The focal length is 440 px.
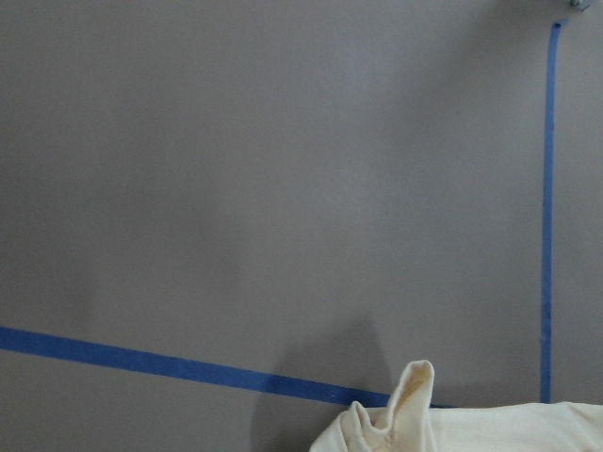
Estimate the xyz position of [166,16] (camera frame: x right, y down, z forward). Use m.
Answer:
(-0.082, -0.128, 0.264)

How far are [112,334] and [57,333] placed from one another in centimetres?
2.5

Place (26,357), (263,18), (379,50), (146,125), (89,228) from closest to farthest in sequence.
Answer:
(26,357), (89,228), (146,125), (263,18), (379,50)

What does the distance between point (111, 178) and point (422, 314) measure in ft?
0.684

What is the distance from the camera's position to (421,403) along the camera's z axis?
25.5 cm

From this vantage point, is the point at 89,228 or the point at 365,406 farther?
the point at 365,406

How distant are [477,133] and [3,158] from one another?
0.313 m

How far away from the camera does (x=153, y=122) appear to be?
0.818ft

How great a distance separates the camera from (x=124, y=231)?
0.233 m

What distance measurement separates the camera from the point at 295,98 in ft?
0.940

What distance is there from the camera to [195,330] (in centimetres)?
23.7

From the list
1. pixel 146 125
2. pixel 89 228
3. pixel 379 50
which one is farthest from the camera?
pixel 379 50

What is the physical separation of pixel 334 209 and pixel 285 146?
0.167ft

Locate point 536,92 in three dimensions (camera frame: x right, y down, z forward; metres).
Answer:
(0.200, -0.116, 0.373)

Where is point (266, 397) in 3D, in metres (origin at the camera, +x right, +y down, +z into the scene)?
(-0.020, 0.094, 0.244)

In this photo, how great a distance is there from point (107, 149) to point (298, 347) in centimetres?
15.4

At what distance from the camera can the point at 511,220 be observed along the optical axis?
1.101 feet

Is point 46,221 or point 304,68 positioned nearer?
point 46,221

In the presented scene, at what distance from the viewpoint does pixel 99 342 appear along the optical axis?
219mm

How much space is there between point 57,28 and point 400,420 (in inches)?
11.58

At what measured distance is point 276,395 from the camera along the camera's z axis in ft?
0.808

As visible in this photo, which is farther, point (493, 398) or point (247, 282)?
point (493, 398)

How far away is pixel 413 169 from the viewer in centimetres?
31.1
